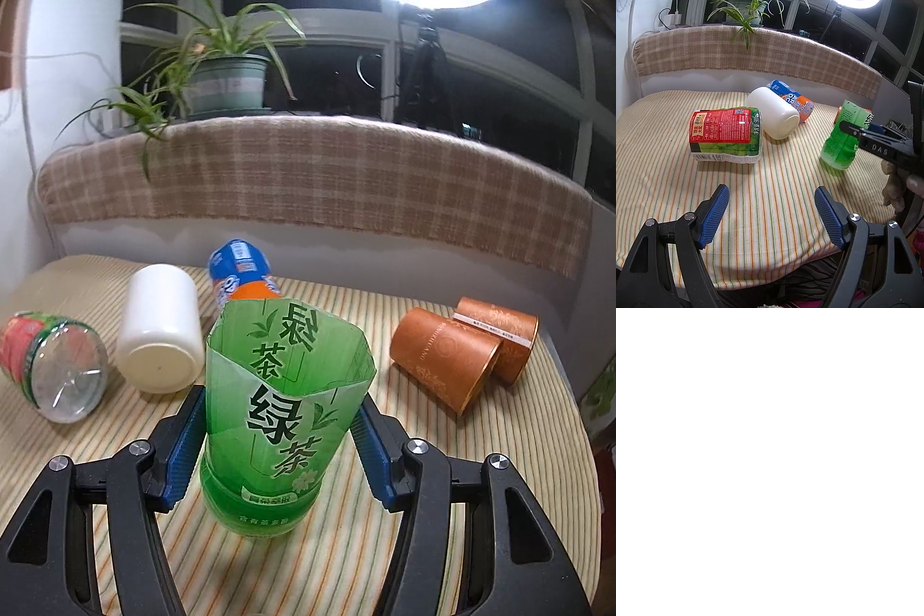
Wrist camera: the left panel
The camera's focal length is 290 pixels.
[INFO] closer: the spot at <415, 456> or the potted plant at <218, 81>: the spot at <415, 456>
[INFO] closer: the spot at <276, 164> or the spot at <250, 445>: the spot at <250, 445>
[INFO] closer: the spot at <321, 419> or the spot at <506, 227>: the spot at <321, 419>
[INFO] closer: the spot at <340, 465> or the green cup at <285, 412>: the green cup at <285, 412>
